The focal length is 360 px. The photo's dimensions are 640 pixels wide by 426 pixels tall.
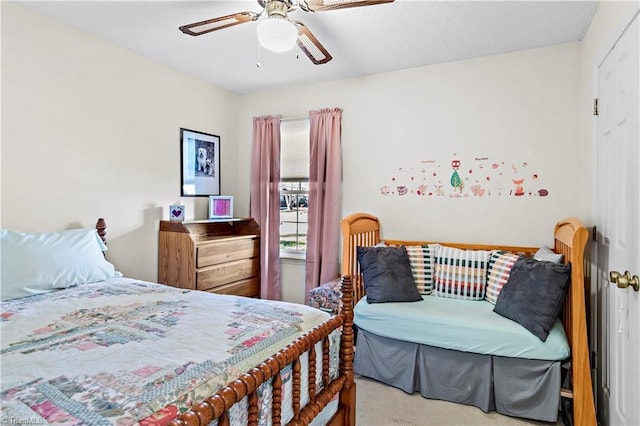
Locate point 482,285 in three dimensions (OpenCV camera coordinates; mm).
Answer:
(1218, 543, 2695)

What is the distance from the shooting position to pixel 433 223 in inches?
126

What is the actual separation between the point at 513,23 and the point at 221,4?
6.37ft

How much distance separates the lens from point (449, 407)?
88.0 inches

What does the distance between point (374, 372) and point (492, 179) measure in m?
1.81

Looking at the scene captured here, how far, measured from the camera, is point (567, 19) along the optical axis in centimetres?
238

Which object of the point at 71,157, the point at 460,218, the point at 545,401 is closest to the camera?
the point at 545,401

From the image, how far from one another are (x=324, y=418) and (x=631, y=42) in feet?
6.91

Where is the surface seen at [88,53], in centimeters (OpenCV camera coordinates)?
(-172, -118, 267)

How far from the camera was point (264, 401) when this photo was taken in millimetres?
1178

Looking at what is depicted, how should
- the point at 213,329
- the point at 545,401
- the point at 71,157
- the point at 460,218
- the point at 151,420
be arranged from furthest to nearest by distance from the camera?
the point at 460,218, the point at 71,157, the point at 545,401, the point at 213,329, the point at 151,420

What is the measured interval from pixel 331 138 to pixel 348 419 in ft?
8.26

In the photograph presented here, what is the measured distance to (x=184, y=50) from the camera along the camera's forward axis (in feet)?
9.66

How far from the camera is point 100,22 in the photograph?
8.21 feet

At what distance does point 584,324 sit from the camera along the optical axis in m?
1.93

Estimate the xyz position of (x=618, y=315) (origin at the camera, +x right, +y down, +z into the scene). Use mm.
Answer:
(1357, 466, 1635)

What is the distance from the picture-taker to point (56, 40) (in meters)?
2.47

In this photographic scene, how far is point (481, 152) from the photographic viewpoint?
9.93 feet

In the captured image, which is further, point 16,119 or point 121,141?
point 121,141

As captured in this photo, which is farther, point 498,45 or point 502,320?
point 498,45

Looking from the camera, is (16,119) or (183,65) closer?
(16,119)

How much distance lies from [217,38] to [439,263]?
2442mm

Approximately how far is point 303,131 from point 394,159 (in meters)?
1.05
